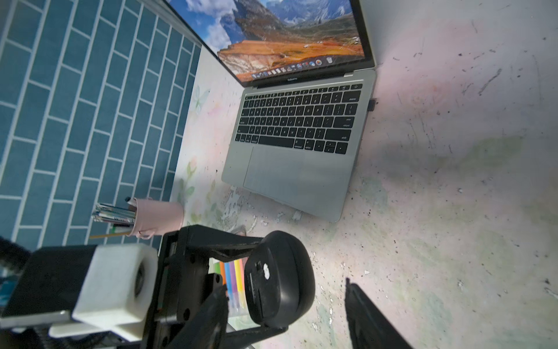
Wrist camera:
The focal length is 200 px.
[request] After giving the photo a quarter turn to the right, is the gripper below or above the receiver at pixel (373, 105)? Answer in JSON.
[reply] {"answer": "above"}
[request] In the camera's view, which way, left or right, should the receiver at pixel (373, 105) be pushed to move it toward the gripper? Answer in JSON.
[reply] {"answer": "left"}
